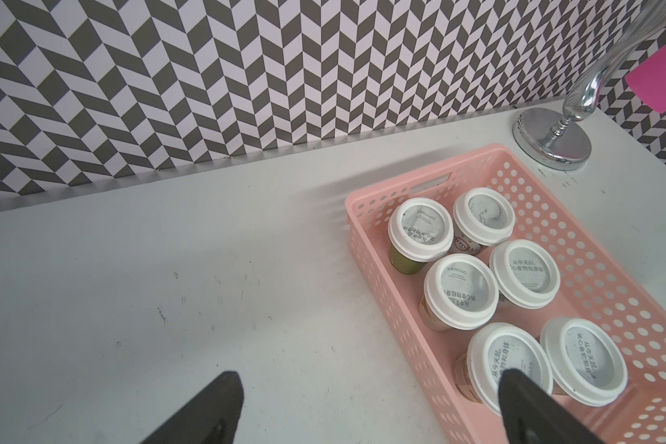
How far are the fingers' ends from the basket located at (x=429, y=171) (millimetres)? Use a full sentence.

The gap between the jaw tips and the basket located at (x=429, y=171) is about 278 millimetres.

